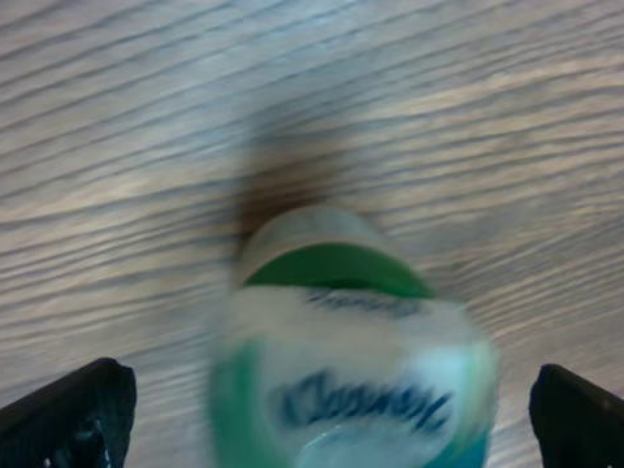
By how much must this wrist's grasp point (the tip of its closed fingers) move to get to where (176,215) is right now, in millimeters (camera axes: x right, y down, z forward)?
(-57, -41, 75)

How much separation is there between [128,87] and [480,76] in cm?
13.5

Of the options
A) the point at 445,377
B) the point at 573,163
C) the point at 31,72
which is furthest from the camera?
the point at 573,163

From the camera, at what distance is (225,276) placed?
0.178m

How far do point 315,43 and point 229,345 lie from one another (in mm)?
123

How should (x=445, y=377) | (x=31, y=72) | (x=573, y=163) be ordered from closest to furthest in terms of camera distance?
(x=445, y=377)
(x=31, y=72)
(x=573, y=163)

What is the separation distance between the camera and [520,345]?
0.196 meters

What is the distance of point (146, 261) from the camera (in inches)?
6.87

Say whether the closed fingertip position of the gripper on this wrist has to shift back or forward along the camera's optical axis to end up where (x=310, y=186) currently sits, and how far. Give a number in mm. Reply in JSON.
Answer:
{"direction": "forward", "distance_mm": 76}

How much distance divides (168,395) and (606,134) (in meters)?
0.222

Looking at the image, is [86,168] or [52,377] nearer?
[86,168]

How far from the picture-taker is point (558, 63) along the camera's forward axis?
0.165m

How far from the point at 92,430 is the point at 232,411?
32 mm

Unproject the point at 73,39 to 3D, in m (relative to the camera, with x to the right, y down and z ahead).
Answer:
(-0.085, -0.069, 0.152)

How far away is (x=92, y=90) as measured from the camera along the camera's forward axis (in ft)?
0.515

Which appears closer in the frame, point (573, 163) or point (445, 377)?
point (445, 377)

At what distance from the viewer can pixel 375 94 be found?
0.163 metres

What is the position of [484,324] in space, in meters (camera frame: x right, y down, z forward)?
(0.080, 0.042, 0.192)

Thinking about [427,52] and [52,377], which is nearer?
[427,52]

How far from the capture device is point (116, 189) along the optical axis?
0.546 ft

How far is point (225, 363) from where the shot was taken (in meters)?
0.077

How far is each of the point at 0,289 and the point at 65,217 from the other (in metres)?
0.041

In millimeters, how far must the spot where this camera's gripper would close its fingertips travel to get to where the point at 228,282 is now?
93

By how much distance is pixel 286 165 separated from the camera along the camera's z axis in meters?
0.168

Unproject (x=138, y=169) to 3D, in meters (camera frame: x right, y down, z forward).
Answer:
(-0.067, -0.025, 0.165)

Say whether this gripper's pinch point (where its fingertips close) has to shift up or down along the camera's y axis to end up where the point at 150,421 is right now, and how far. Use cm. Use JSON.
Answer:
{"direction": "down", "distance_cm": 5.1}

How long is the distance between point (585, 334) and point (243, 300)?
187 mm
